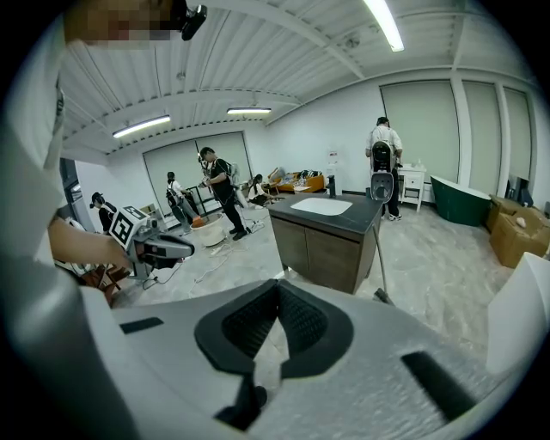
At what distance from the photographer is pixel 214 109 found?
106.80 inches

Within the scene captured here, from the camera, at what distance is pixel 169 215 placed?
362.9 cm

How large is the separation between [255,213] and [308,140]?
2.75 m

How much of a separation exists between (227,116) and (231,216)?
11.588 ft

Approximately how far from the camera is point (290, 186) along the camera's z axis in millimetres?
4163

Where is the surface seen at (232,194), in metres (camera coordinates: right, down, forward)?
(-0.726, -0.372, 2.086)

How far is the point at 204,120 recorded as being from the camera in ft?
10.45

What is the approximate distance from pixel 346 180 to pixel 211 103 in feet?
13.09

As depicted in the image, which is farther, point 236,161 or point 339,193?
point 236,161

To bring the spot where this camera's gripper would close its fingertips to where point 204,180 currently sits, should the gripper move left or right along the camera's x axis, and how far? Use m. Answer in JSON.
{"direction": "left", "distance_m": 1.120}

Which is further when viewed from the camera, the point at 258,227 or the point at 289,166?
the point at 289,166

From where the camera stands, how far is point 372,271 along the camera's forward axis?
3.590 feet

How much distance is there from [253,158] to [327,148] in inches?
114.96

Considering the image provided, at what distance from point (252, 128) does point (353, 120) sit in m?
3.63

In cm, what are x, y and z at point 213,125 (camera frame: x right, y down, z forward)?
(-215.4, -314.0, 369.4)

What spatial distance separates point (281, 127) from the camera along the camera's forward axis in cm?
417.2

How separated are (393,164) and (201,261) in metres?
3.12

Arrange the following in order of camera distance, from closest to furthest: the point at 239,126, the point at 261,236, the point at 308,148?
the point at 261,236
the point at 308,148
the point at 239,126

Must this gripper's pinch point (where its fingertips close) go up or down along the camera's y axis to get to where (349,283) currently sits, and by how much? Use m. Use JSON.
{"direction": "down", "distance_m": 0.372}

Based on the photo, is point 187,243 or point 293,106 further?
point 293,106

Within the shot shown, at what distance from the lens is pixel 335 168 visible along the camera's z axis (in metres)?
2.98

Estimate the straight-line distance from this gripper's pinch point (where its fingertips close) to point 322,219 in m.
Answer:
0.69

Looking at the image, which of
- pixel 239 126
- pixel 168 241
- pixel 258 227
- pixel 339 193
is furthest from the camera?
pixel 239 126

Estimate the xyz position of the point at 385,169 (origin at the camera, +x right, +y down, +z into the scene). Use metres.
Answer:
(1.527, -0.661, 1.445)

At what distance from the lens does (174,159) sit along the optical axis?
11.217 ft

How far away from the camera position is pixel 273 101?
268.8 cm

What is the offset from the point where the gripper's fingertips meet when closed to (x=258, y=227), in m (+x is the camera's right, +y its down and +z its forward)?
(-0.350, 0.154, 2.470)
